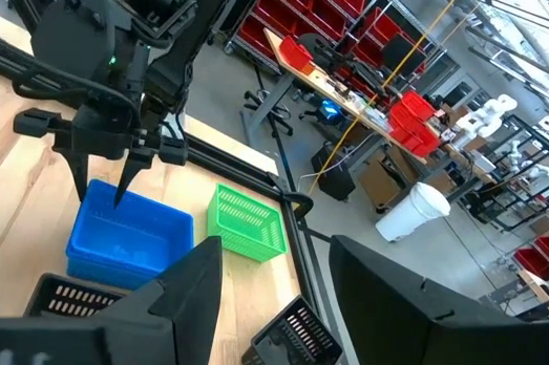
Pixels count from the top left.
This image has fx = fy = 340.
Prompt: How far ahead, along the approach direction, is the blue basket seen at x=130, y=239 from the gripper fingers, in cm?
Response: 33.4 centimetres

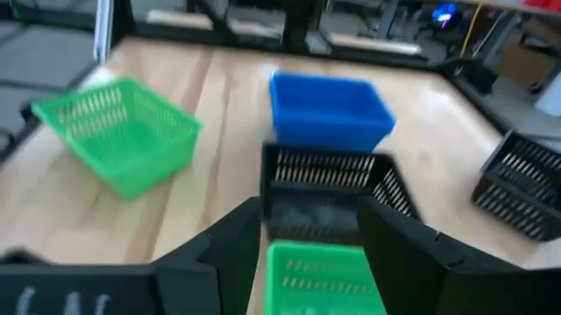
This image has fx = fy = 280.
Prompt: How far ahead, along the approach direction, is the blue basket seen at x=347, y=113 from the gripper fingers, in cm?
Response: 34.9 centimetres

